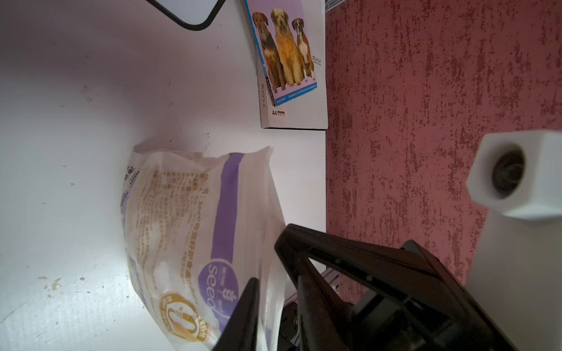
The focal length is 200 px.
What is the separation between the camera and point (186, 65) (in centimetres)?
27.3

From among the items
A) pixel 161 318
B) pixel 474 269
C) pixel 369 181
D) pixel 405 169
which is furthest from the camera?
pixel 369 181

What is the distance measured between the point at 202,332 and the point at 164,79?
0.26 m

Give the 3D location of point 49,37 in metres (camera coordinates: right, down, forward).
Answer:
(-0.213, -0.120, 0.183)

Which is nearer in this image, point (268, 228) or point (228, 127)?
point (268, 228)

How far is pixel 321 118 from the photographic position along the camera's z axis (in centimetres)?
50.9

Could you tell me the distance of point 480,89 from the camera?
0.38m

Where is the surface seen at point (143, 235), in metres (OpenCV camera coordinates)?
(-0.108, 0.046, 0.158)

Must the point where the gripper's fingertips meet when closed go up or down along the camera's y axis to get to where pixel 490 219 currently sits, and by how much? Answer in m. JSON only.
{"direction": "up", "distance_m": 0.031}

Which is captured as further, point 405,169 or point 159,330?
point 405,169

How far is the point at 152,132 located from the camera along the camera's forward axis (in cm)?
24.5

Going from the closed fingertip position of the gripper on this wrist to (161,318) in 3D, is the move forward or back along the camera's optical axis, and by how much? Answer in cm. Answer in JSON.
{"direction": "forward", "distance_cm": 5.0}

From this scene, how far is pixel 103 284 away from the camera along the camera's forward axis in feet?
0.70

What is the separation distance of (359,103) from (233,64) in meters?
0.37

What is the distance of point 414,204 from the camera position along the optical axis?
0.47 metres

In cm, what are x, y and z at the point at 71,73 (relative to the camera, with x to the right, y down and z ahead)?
(-20.4, -9.3, 19.4)

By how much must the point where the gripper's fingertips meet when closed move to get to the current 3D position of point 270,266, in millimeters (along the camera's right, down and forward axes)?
(-4, -3, 14)

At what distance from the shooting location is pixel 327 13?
597 mm

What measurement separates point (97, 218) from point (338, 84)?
0.60m

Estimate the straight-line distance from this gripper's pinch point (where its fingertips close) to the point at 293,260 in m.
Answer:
0.02

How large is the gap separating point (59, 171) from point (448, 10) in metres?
0.68

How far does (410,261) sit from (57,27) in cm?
33.9

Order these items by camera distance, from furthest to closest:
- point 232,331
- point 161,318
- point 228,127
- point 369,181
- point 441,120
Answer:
point 369,181 > point 441,120 > point 228,127 > point 161,318 > point 232,331

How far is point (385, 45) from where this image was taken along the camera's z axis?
49.4 cm

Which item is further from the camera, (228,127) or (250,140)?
(250,140)

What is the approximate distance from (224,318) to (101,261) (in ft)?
0.63

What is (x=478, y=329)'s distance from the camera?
0.07m
